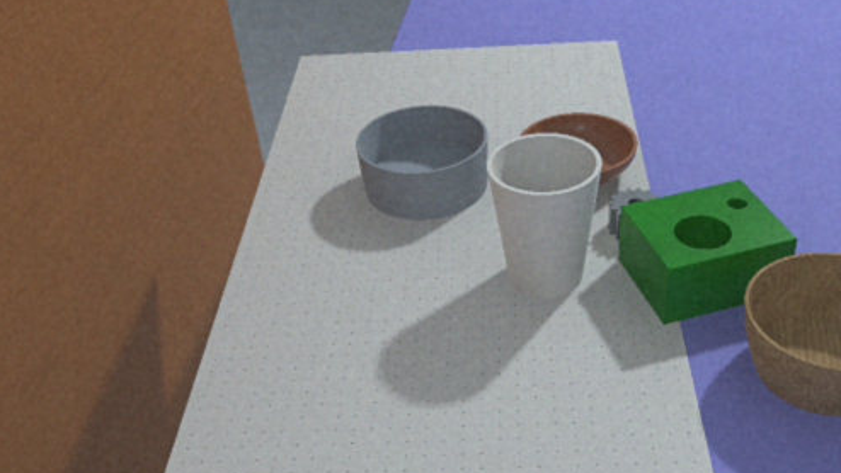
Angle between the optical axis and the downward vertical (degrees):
54
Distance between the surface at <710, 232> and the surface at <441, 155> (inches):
9.3
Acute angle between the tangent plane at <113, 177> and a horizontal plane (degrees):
90
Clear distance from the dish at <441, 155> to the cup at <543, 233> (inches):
2.6
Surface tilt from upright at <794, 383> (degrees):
14
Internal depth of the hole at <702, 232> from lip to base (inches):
0.7
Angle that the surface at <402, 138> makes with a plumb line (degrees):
4
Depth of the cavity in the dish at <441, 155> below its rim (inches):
1.3
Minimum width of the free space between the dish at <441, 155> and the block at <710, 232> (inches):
4.8
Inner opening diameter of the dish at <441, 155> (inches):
3.7
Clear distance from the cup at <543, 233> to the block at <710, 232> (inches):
0.9
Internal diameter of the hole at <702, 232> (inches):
1.4
